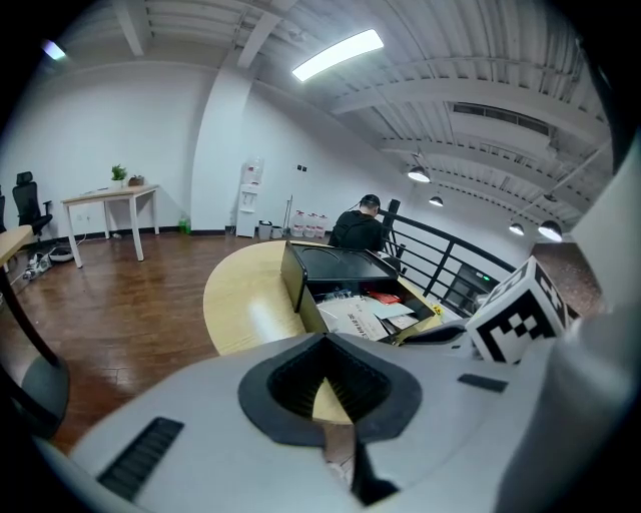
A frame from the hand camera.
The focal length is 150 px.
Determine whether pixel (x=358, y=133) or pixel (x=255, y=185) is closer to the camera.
Should be pixel (x=255, y=185).

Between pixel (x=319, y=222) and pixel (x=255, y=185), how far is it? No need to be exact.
Just about 1.5 m.

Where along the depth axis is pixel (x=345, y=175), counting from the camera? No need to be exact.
Roughly 3.2 m from the viewpoint.

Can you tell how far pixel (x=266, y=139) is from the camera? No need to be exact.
It's about 2.0 m away.

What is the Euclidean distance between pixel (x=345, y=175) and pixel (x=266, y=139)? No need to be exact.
The distance is about 1.9 m.

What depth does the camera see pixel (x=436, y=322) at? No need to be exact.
0.3 m from the camera.

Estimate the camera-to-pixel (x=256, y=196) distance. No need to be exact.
2.1 m from the camera.

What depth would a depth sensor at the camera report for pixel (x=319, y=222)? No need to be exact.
Somewhere near 3.2 m.

